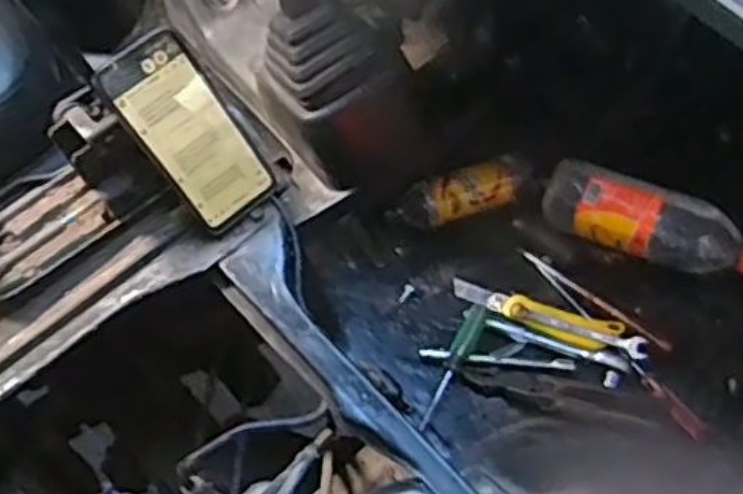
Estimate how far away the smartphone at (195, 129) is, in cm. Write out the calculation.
Opposite edges: (126, 47), (244, 213)
Physical span across the line of sight ≈ 17.4 cm
Apparent span = √((244 - 126)² + (213 - 47)²) = 204 px
Focal length ≈ 850 px
Distance from the camera = focal length · physical span / apparent span = 850 · 17.4 / 204 = 72.5 cm
